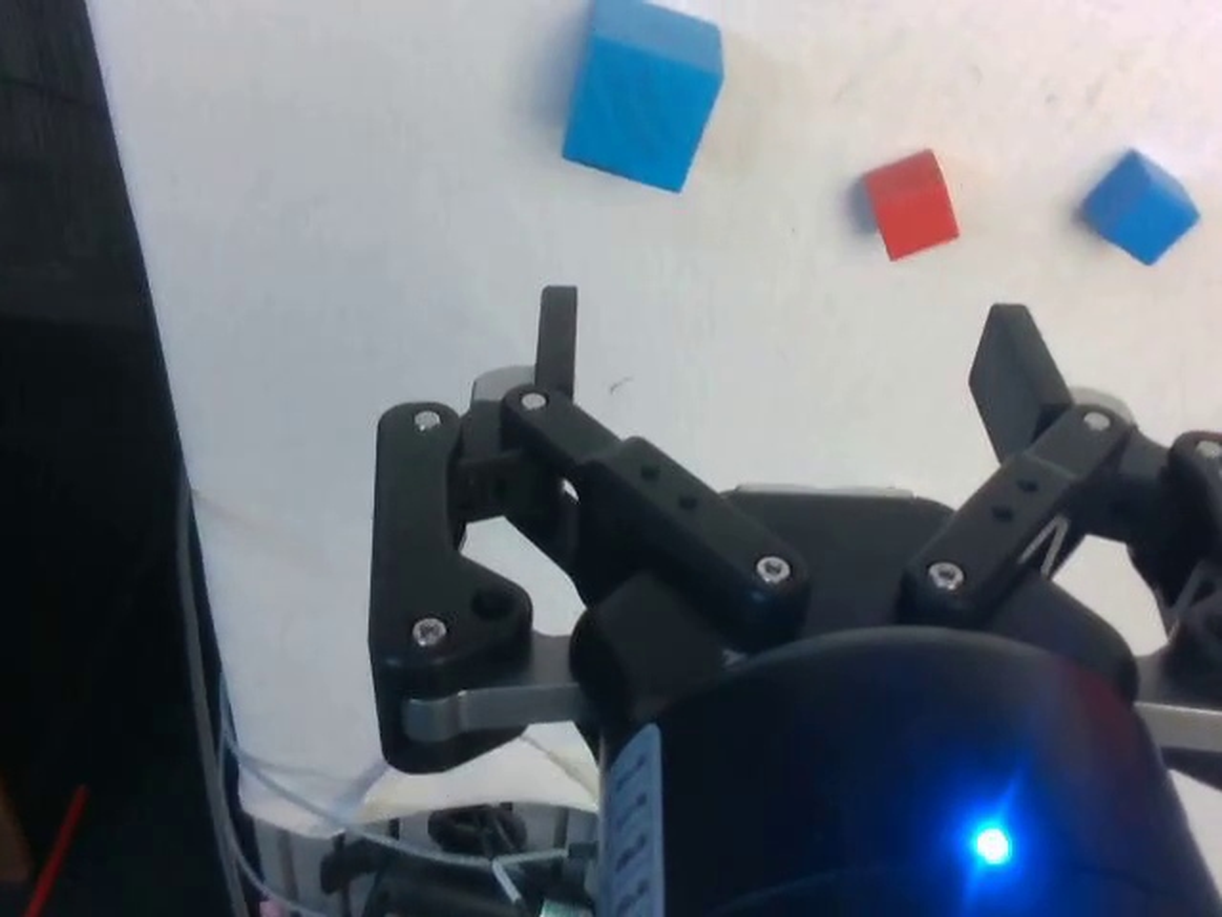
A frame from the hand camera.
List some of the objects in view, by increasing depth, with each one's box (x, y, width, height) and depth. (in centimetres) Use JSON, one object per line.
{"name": "blue cube", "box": [563, 0, 161, 191], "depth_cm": 42.3}
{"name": "blue cube", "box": [1083, 151, 116, 115], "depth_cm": 47.1}
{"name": "red cube", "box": [863, 149, 96, 111], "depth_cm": 47.4}

